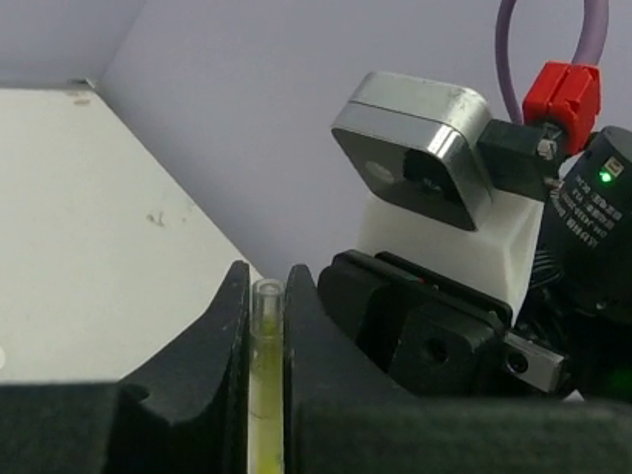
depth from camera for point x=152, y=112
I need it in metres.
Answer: 0.925 m
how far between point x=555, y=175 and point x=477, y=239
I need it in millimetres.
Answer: 31 mm
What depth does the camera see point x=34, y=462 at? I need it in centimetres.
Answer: 3.2 cm
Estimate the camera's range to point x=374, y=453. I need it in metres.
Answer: 0.034 m
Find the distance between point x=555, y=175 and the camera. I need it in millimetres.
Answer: 154 mm
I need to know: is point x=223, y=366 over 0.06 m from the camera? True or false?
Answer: true
